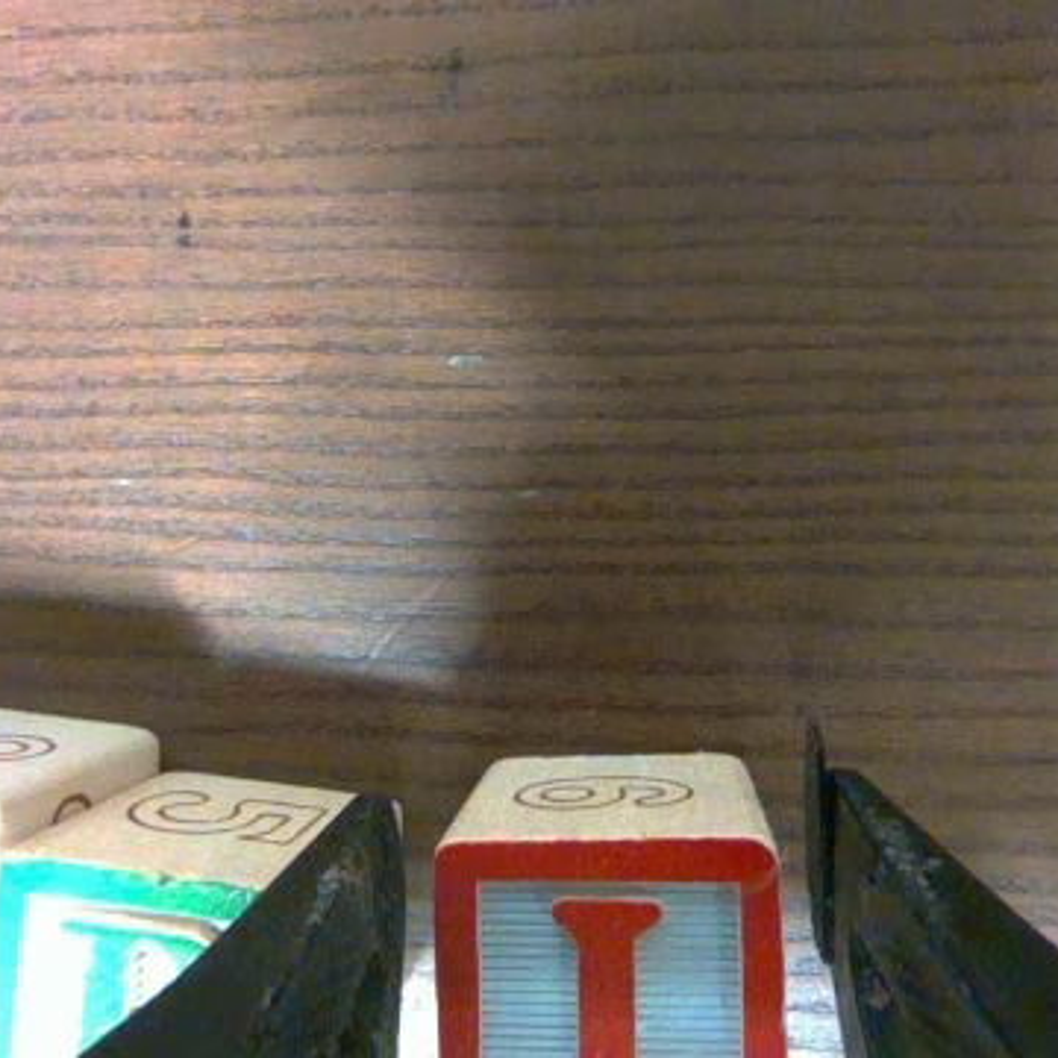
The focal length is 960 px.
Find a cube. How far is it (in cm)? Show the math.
Pixel: (609, 894)
Edges: (436, 906), (780, 906)
Size in pixels = 780 - 436 = 344 px
True size: about 2.9 cm
Distance = focal length * true size / size in pixels = 960 * 2.9 / 344 = 8.1 cm
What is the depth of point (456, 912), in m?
0.081
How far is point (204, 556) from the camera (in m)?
0.115
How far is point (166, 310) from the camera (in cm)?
11.6
